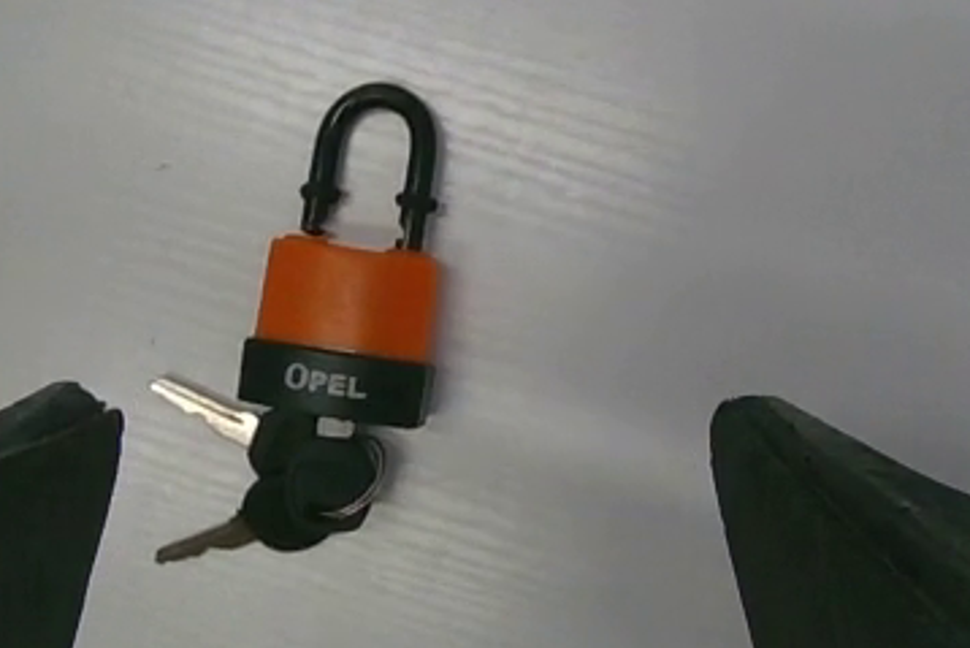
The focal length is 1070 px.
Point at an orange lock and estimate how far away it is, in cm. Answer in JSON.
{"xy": [342, 348], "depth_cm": 25.6}
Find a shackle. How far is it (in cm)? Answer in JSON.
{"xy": [386, 96], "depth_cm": 27.1}
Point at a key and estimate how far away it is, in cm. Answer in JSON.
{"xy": [269, 435], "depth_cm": 27.6}
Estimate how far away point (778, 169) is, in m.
0.260
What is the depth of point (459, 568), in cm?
27.5
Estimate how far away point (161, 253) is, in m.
0.288
